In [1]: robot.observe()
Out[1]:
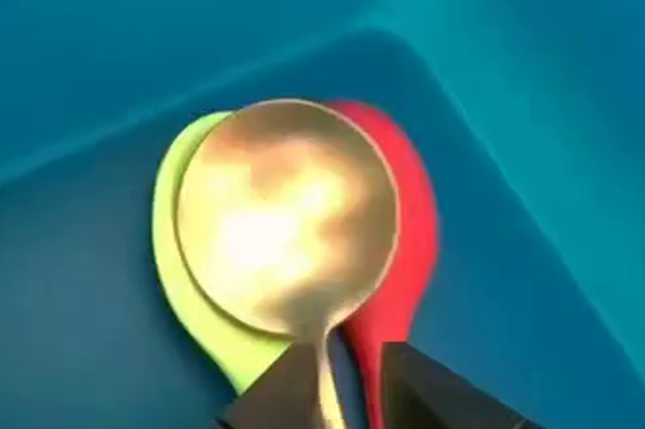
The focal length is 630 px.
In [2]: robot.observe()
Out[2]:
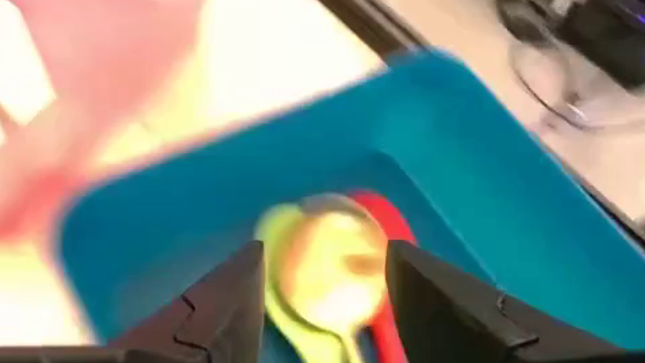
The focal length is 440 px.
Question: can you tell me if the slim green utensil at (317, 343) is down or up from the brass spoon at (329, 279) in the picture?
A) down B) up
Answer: A

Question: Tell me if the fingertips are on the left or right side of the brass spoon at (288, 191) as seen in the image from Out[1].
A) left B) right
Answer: B

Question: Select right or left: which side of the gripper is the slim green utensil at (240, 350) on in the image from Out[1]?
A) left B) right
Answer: A

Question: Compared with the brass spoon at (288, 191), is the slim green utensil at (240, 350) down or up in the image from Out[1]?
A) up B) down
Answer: B

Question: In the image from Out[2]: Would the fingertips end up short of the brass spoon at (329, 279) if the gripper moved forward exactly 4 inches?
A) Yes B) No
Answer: B

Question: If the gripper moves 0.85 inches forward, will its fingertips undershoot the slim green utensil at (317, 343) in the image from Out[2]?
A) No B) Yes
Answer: B

